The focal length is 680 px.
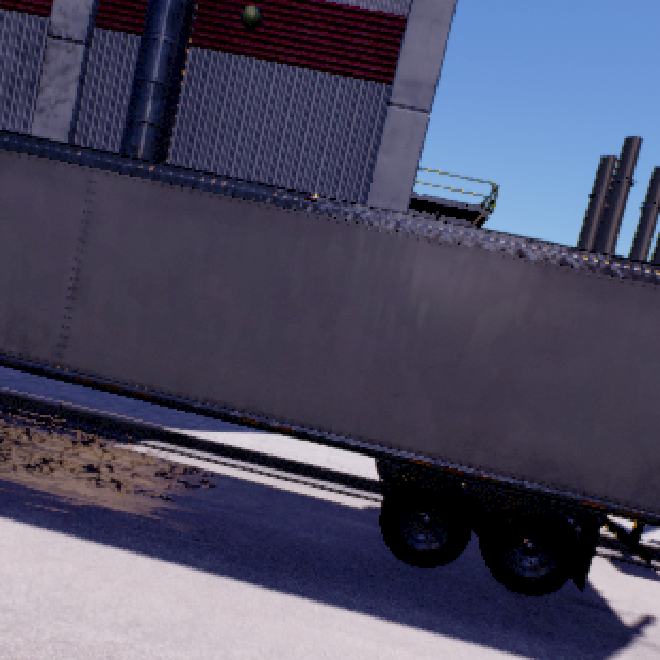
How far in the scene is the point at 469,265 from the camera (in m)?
8.00

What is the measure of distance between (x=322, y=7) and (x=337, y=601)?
13822mm

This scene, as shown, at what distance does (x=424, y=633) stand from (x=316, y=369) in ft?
10.7

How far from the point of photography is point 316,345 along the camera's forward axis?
8.13m

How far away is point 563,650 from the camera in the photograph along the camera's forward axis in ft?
21.0

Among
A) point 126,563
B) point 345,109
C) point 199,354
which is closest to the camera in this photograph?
point 126,563

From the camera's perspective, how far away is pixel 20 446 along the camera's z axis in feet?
30.5

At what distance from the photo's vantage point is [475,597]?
7358 millimetres

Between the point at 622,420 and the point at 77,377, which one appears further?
the point at 77,377

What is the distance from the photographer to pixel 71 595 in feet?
17.0

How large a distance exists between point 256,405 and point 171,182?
2.87 metres

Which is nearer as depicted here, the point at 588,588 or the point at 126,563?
the point at 126,563

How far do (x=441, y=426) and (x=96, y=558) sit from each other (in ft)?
13.4

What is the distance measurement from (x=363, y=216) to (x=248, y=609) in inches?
180

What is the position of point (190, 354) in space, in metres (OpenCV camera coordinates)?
(-1.72, 0.34, 8.26)

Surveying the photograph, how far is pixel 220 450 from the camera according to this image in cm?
1133

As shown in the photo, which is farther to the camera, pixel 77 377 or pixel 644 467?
pixel 77 377

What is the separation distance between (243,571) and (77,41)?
46.2 ft

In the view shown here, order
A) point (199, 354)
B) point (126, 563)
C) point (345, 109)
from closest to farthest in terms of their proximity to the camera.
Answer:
point (126, 563) → point (199, 354) → point (345, 109)

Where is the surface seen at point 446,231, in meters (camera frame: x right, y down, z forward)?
(1.31, -1.08, 8.03)

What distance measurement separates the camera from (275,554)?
23.8 feet

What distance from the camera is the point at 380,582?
23.4 ft

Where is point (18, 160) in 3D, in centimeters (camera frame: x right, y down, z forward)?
(-386, -204, 851)
